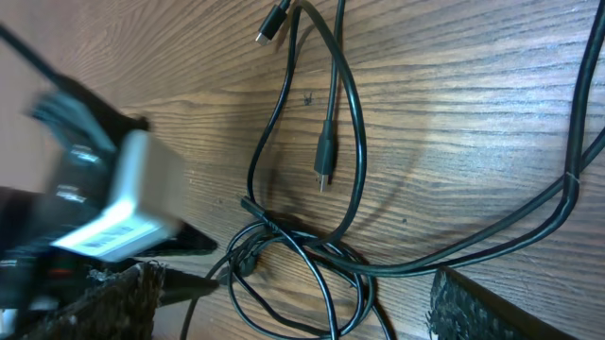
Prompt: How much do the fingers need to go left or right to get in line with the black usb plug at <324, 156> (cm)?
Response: 1.6cm right.

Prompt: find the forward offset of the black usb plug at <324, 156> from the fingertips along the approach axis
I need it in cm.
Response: Roughly 12.5cm.

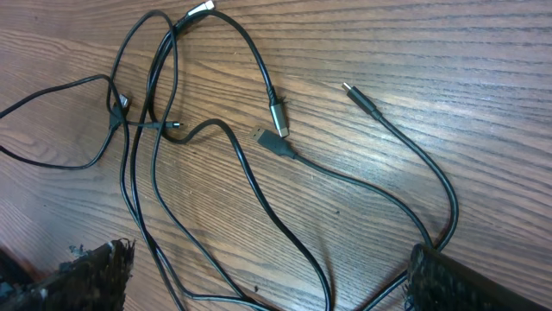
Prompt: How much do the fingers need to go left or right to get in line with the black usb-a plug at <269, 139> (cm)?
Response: 0.5cm left.

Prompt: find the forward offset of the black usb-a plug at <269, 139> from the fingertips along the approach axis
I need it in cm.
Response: Roughly 15.3cm.

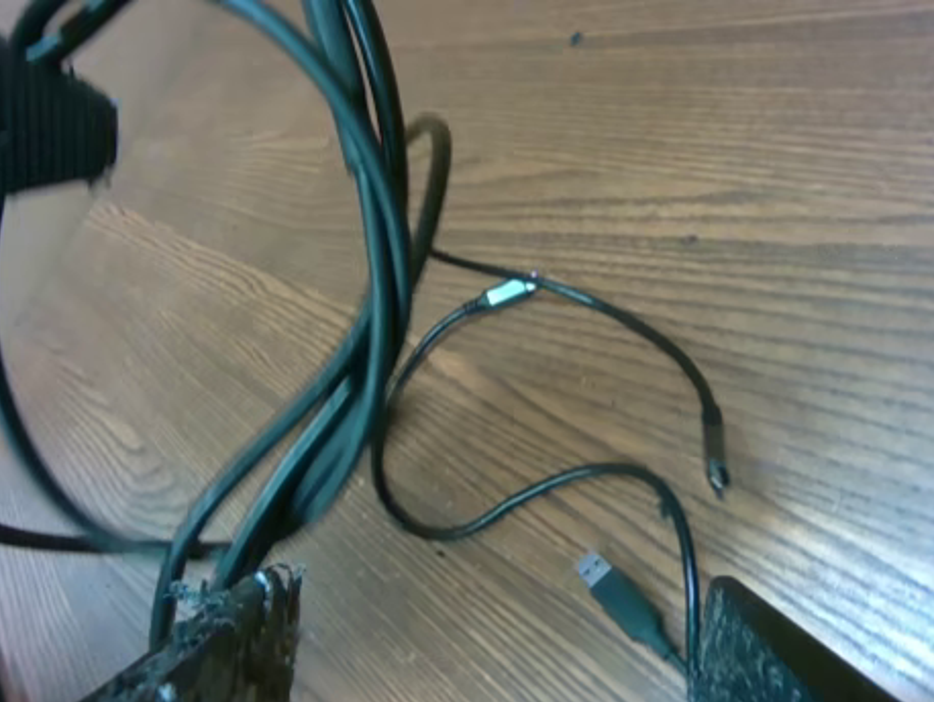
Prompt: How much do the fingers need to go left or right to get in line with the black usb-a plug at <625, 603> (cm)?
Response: 4.2cm right.

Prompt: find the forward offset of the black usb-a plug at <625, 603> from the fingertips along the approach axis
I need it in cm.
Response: Roughly 11.4cm.

